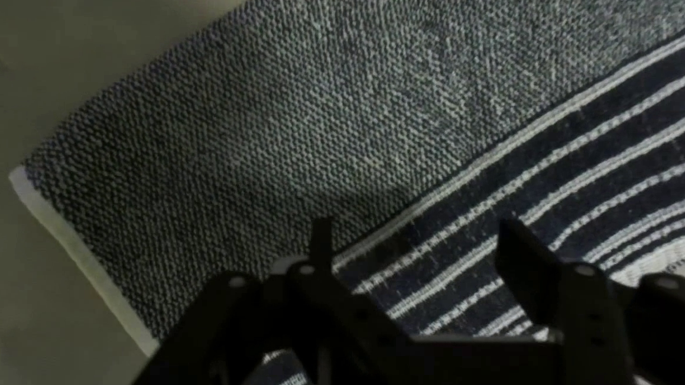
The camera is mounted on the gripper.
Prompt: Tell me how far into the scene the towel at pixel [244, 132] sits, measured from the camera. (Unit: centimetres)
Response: 20.7 centimetres

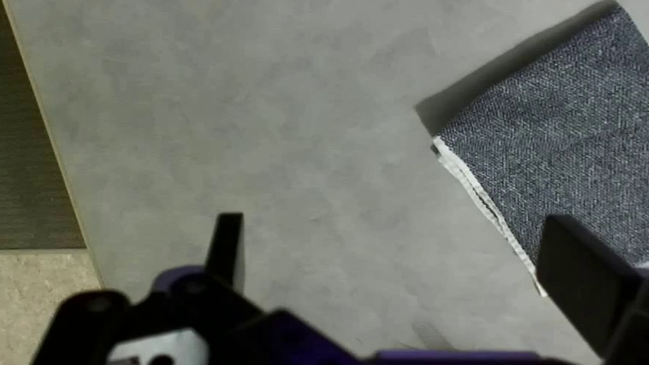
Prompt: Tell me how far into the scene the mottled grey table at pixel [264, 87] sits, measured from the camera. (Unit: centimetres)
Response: 63.2 centimetres

